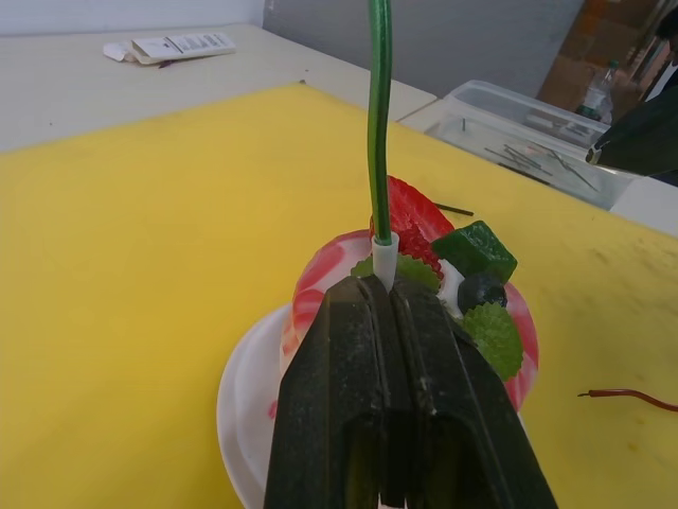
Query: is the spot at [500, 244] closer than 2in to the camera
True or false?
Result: False.
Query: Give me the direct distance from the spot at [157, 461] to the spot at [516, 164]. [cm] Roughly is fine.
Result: I'd say 41cm.
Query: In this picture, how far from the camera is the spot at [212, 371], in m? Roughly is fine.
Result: That's 0.16m.
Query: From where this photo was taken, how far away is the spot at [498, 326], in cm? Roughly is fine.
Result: Estimated at 10cm.
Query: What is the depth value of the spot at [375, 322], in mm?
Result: About 70mm.
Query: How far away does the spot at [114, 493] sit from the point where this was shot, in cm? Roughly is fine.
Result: Roughly 12cm from the viewpoint.
